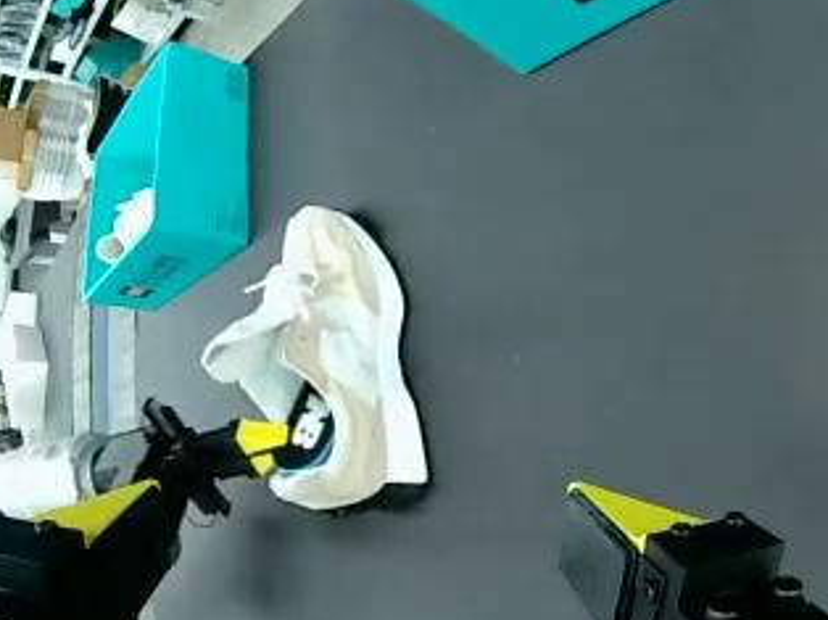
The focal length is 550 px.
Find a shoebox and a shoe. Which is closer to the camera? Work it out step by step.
Shoebox: at (175, 143), depth ≈ 67.2 cm
Shoe: at (315, 354), depth ≈ 43.1 cm
Comparison: 43.1 < 67.2
Closer to the camera: shoe
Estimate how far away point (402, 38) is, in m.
0.54
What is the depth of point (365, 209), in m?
0.55
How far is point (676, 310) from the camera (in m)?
0.31
